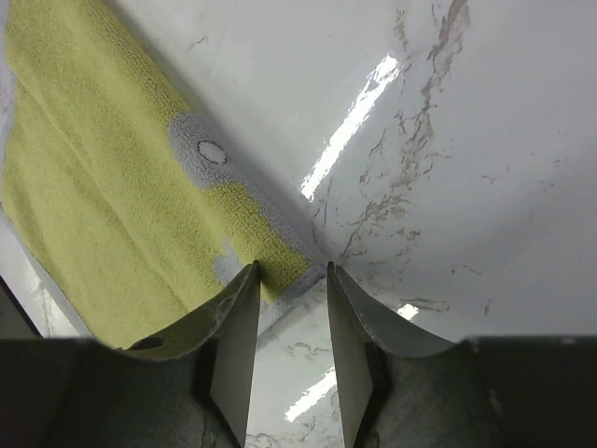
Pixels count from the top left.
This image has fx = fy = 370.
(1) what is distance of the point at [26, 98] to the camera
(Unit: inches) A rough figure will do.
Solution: 10 in or so.
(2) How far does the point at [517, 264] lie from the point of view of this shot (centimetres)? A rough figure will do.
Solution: About 12 cm.
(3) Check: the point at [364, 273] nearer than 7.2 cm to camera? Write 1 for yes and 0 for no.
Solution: 0
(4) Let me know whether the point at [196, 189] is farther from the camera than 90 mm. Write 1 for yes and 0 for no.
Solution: 1
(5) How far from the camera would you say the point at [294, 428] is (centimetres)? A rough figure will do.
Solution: Approximately 20 cm.
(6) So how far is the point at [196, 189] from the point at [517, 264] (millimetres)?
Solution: Somewhere around 129 mm.
